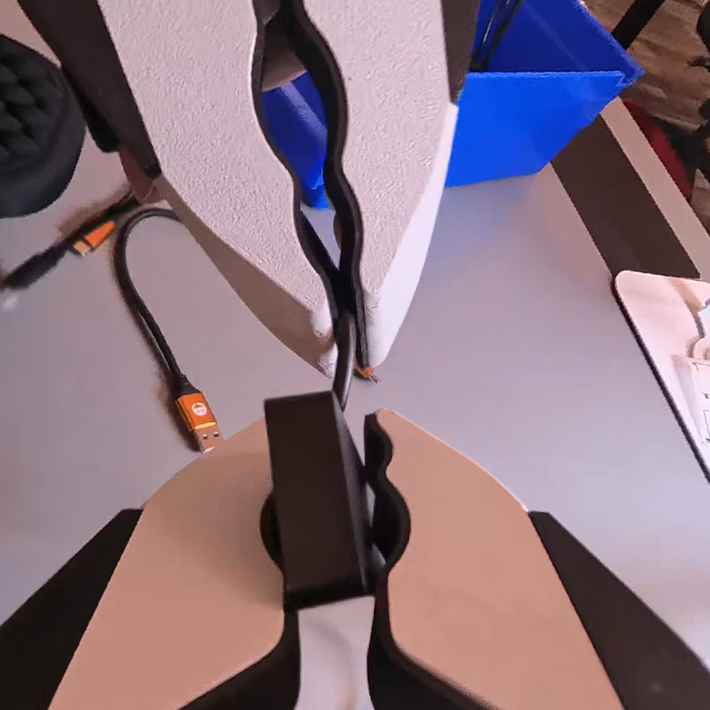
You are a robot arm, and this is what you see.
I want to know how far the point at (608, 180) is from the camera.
Roughly 61.2 cm
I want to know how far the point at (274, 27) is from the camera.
Roughly 14.6 cm
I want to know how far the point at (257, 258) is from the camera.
Roughly 11.9 cm
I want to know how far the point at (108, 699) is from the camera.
Roughly 5.8 cm
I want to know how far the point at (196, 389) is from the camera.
Roughly 26.9 cm
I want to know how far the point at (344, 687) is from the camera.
Roughly 22.0 cm
